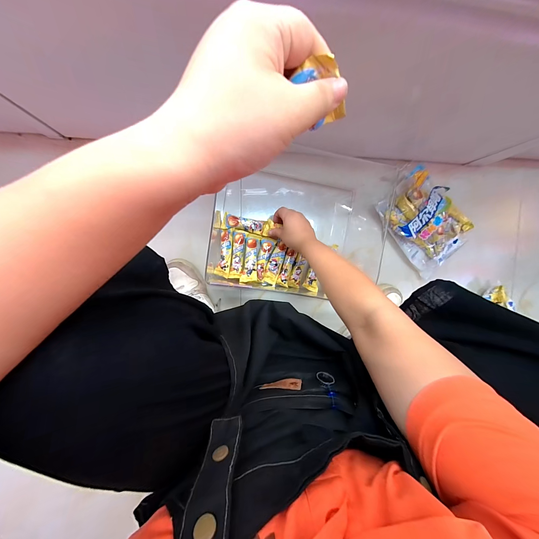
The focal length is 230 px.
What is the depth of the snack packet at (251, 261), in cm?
53.0
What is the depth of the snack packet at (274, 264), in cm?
54.8
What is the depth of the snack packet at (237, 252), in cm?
52.6
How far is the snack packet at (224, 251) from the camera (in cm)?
52.9
